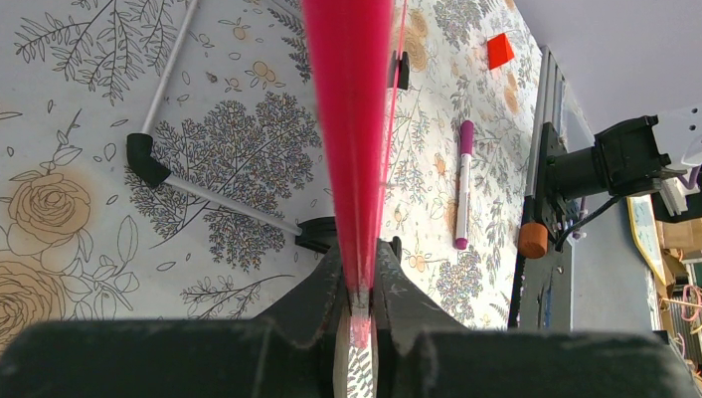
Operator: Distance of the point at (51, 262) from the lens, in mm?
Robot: Around 168 mm.
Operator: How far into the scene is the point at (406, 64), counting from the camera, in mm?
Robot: 389 mm.
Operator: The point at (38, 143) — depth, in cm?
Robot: I'd estimate 17.4 cm.
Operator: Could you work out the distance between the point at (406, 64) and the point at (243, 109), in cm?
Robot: Estimated: 19.3 cm.
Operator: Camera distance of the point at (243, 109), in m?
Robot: 0.250 m or so.
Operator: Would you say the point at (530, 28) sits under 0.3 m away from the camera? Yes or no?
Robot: no
